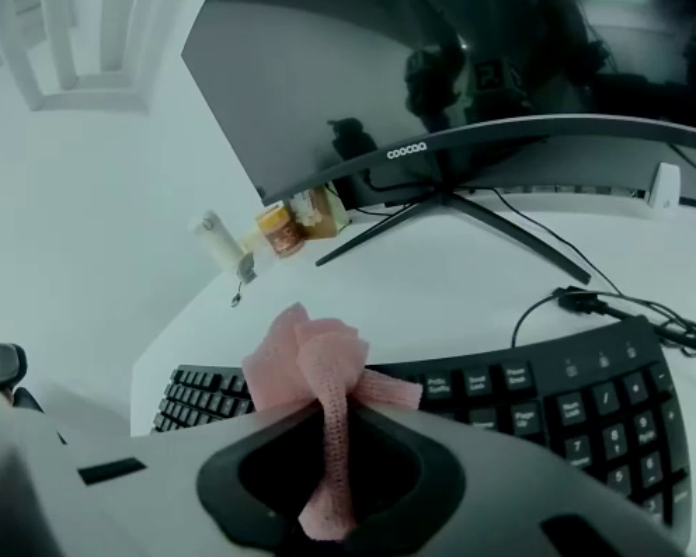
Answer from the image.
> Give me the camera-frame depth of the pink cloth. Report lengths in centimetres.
10.1 cm.
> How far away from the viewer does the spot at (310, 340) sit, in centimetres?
10.9 cm.
